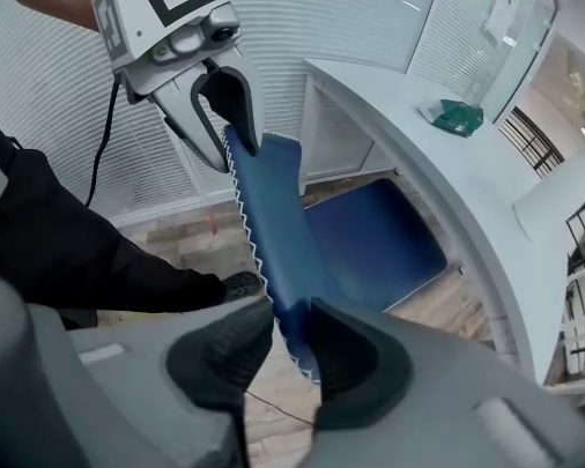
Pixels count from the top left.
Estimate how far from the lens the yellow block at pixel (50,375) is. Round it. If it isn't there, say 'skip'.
skip
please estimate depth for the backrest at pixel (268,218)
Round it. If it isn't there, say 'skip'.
About 6 inches.
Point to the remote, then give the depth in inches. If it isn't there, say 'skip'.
skip
